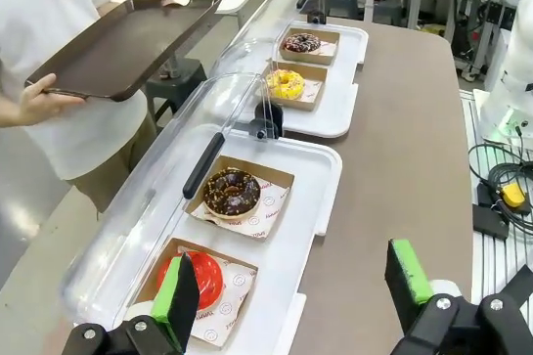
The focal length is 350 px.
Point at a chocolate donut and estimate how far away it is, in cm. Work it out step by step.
Location: (233, 191)
Endpoints: (206, 205), (257, 180)
Size in pixels = √((257 - 206)² + (205 - 180)²) = 57 px
True size ≈ 9.2 cm
Distance = focal length × true size / size in pixels = 350 × 9.2 / 57 = 56.5 cm
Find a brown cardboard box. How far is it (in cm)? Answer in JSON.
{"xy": [276, 176], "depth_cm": 59.5}
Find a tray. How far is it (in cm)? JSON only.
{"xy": [111, 59], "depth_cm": 61.5}
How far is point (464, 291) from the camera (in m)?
0.445
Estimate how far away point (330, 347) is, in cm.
41.8
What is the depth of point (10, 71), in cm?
56.4
